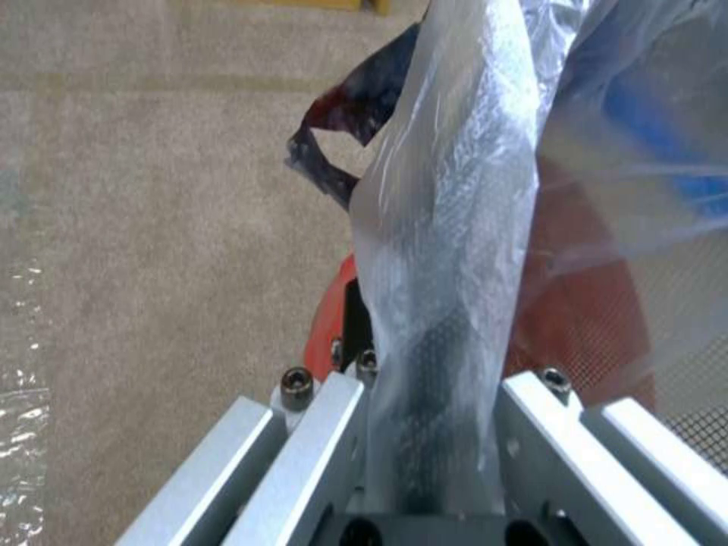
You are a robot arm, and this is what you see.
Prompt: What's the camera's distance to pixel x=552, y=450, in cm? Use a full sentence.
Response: The estimated depth of pixel x=552, y=450 from the camera is 7.4 cm.

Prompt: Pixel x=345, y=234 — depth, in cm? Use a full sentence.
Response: The camera is separated from pixel x=345, y=234 by 62.1 cm.

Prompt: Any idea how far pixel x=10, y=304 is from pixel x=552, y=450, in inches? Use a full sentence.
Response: Pixel x=10, y=304 and pixel x=552, y=450 sit about 23.1 in from each other.

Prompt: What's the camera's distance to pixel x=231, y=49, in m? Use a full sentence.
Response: The distance between the lens and pixel x=231, y=49 is 0.786 m.

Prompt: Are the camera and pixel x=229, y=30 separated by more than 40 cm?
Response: Yes

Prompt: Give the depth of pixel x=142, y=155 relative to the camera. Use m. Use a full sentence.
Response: From the lens, pixel x=142, y=155 is about 0.592 m away.

